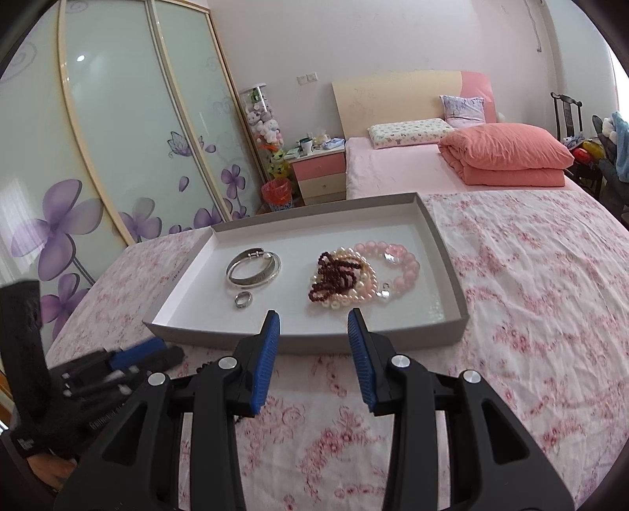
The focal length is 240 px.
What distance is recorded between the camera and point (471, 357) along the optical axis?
145 mm

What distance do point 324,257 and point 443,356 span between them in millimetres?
166

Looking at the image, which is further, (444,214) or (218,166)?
(218,166)

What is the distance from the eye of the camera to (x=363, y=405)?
146mm

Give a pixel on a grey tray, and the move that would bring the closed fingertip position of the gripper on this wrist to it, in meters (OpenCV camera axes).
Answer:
(451, 283), offset (0.115, -0.013, 0.051)

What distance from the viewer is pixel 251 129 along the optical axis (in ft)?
6.204

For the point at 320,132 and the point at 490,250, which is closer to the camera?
the point at 490,250

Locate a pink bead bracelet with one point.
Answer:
[400,260]

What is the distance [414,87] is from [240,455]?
230.8 centimetres

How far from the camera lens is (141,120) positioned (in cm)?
92.6

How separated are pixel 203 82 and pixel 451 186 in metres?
1.869

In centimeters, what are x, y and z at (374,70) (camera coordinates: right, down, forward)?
(51.9, -158.5, 158.5)

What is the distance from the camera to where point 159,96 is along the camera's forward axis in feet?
3.325

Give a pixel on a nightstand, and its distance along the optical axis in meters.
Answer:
(318, 173), 1.919 meters

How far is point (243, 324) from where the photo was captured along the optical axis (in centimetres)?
23.7

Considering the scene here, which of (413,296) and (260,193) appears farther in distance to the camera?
(260,193)

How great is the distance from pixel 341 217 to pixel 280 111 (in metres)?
2.074

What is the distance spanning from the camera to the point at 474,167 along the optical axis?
86.1 centimetres

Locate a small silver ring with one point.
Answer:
(243, 301)

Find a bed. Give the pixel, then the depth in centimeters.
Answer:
(432, 173), 110.4 centimeters

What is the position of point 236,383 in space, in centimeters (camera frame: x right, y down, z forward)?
(-2.5, 4.2, 6.8)

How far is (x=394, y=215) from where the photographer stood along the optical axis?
1.021ft
